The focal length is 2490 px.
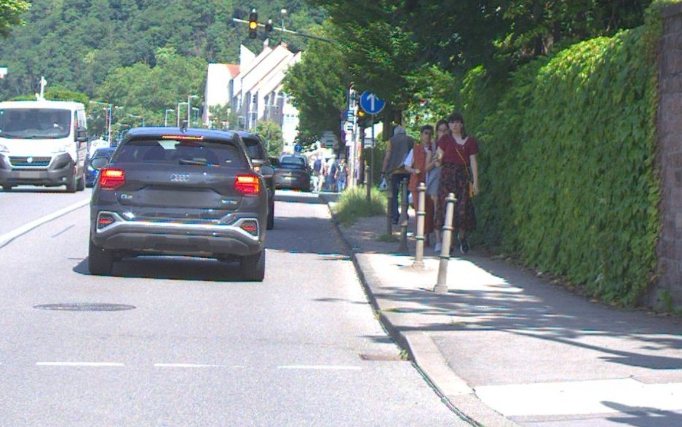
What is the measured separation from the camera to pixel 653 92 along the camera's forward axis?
2153 cm

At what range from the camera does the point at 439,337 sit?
57.0 feet

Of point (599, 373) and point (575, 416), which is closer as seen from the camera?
point (575, 416)

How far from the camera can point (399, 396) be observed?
14029 mm

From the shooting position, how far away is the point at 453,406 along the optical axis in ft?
44.3

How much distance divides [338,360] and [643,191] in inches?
228

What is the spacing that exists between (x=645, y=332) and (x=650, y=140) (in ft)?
12.0

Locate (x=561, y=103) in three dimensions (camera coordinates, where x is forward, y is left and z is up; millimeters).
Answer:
(27038, -2381, 1186)

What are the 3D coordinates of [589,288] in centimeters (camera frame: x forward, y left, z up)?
(2333, -230, -70)

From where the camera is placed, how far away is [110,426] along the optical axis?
40.5 ft

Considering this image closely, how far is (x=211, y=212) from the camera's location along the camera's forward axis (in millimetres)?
23995

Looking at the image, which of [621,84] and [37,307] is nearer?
[37,307]

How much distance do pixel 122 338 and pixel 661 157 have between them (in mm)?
5575

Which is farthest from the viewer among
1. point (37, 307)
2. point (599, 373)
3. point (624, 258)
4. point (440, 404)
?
point (624, 258)

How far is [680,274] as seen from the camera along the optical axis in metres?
20.5

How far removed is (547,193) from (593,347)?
12076mm

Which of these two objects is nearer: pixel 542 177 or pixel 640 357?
pixel 640 357

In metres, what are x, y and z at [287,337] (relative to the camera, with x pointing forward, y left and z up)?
(18.09, 0.39, -0.89)

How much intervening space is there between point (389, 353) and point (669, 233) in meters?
4.61

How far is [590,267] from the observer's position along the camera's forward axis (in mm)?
24825

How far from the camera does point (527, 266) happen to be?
89.7 ft

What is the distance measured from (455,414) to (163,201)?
11.2 metres

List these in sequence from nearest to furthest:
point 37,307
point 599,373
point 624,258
point 599,373 → point 37,307 → point 624,258
